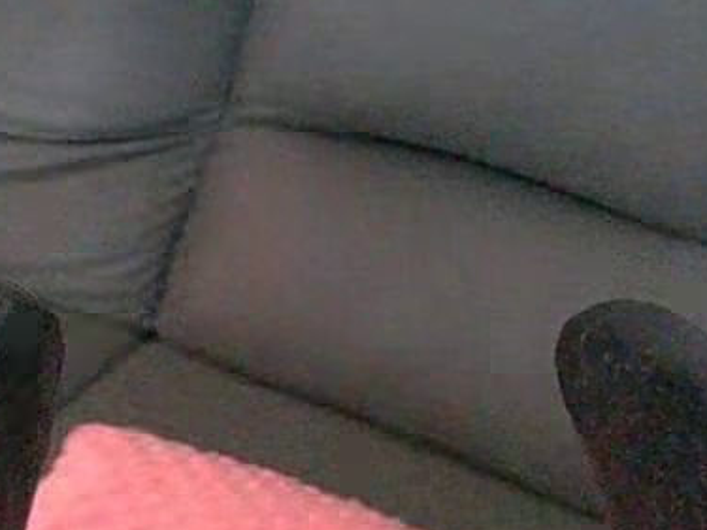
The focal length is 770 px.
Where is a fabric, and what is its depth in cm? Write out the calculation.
Pixel: (393, 283)
Endpoints: (427, 437), (513, 179)
Size in the image = sqrt((513 - 427)^2 + (437 - 179)^2) = 272 px
Physical size ≈ 23.4 cm
Distance from the camera = focal length * physical size / size in the image = 770 * 23.4 / 272 = 66.2 cm
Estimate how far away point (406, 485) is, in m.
0.602
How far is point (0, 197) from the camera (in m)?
0.748
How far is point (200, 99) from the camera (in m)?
0.740
